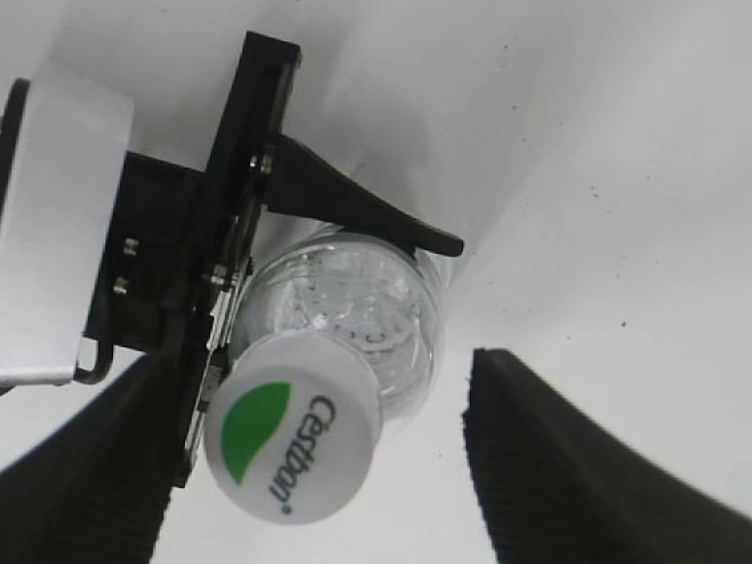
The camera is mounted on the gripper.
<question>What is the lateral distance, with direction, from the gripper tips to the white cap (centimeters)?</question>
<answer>0.5 left</answer>
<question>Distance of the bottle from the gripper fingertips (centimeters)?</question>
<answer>1.9</answer>
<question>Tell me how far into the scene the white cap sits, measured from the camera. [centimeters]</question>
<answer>12.5</answer>
